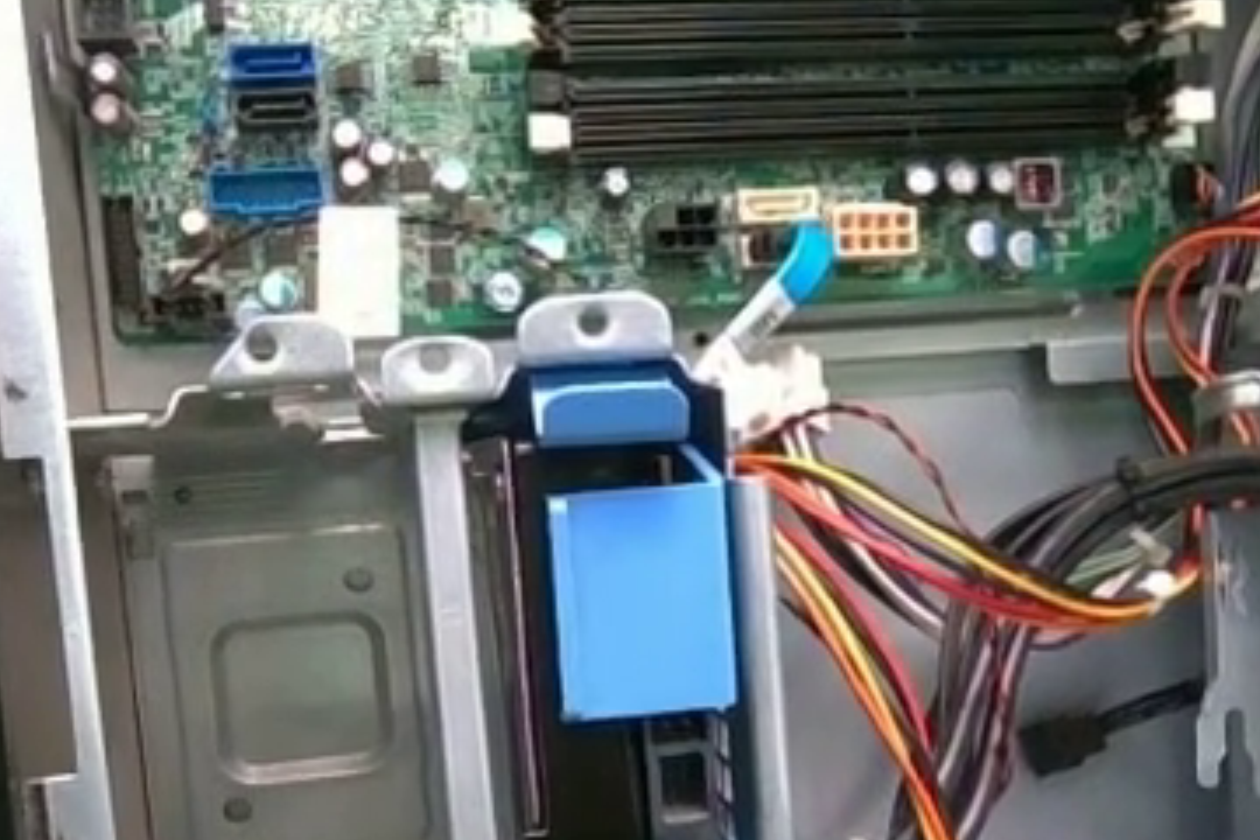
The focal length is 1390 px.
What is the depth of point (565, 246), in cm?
29.6
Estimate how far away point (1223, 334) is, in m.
0.307
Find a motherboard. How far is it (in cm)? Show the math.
Location: (477, 8)
Edges: (71, 21), (1174, 21)
Size in pixels = 1174 - 71 = 1103 px
Actual size ~ 23.3 cm
Distance from the camera = focal length * actual size / size in pixels = 1390 * 23.3 / 1103 = 29.4 cm
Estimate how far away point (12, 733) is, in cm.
13.7
